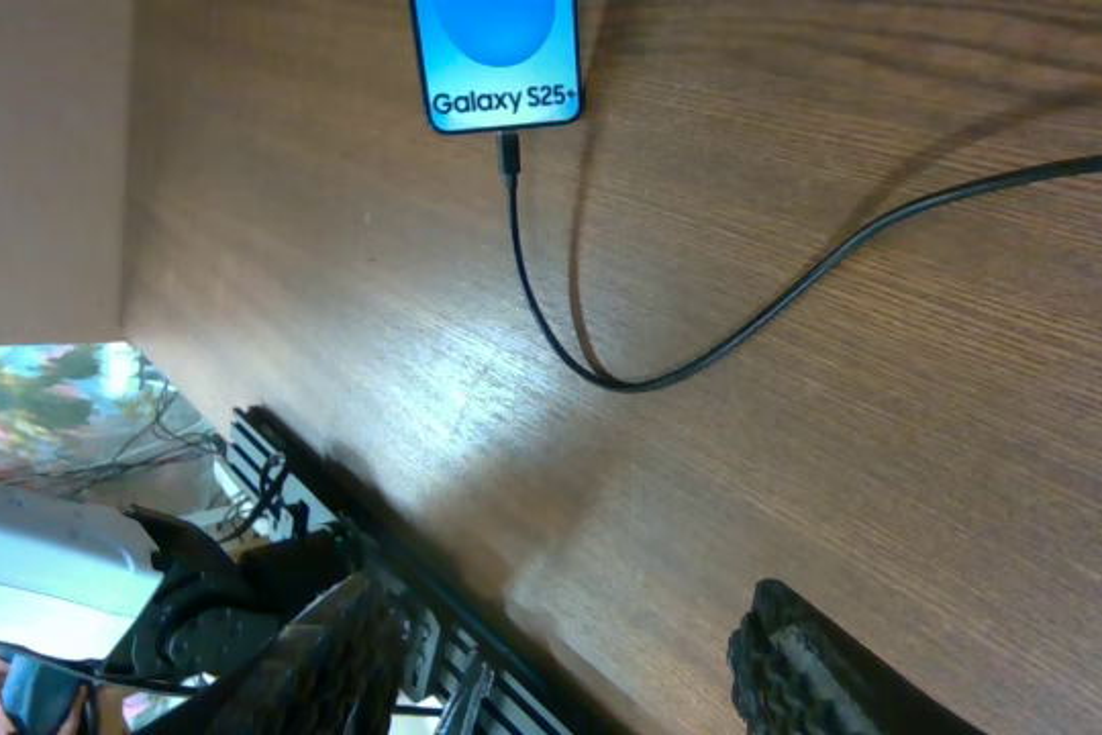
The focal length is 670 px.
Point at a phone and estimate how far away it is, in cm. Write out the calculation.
Pixel: (494, 43)
Endpoints: (421, 68), (578, 57)
Span in the image = √((578 - 421)² + (68 - 57)²) = 157 px
True span ≈ 6.9 cm
Distance = focal length · true span / span in the image = 670 · 6.9 / 157 = 29.4 cm
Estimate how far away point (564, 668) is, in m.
0.361
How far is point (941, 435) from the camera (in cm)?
23.5
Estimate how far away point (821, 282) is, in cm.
25.9
